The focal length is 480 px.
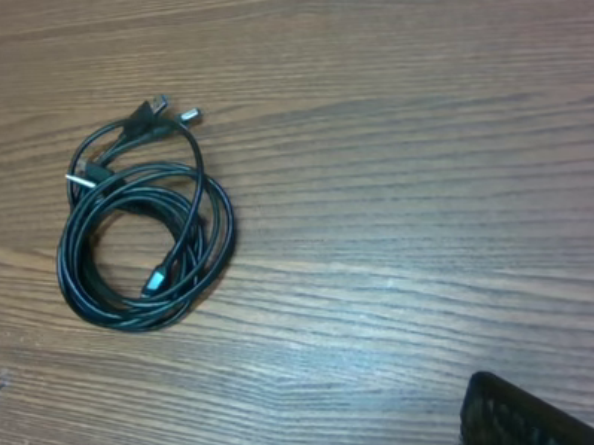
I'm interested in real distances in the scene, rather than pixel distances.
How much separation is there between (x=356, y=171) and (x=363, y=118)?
0.041 metres

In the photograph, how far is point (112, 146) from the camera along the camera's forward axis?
358 millimetres

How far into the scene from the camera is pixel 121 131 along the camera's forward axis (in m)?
0.360

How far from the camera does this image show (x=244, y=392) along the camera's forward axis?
11.58 inches

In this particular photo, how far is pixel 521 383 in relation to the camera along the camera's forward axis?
0.279 metres

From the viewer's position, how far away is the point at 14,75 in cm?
40.8

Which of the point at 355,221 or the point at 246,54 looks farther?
the point at 246,54

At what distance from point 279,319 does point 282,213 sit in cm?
7.1

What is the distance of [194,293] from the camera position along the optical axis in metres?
0.302

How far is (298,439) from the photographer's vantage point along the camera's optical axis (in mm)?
282

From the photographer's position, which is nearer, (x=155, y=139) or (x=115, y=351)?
(x=115, y=351)

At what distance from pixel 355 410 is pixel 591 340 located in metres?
0.132

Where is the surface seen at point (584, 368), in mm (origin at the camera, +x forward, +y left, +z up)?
(278, -150, -77)

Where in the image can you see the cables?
(200, 228)

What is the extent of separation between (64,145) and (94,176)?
5.7cm

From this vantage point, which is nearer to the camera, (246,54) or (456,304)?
(456,304)

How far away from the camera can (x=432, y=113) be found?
339 millimetres

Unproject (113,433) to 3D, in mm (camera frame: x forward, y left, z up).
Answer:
(295, 116, -135)
